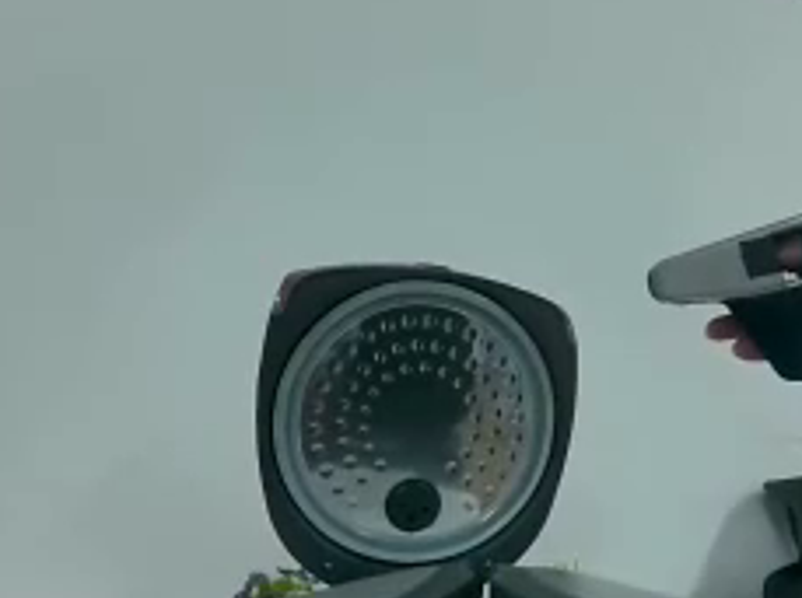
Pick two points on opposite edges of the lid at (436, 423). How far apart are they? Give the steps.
Physical size ≈ 26.2 cm
Edges: (257, 423), (572, 423)
Size in the image = 572 - 257 = 315 px
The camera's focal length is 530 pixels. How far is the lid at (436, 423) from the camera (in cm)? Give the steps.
Distance from the camera = focal length * physical size / size in the image = 530 * 26.2 / 315 = 44.1 cm
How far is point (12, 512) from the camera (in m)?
0.47
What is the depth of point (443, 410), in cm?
43.6
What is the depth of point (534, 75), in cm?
79.4
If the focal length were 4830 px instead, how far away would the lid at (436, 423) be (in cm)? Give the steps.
Distance from the camera = focal length * physical size / size in the image = 4830 * 26.2 / 315 = 401.7 cm
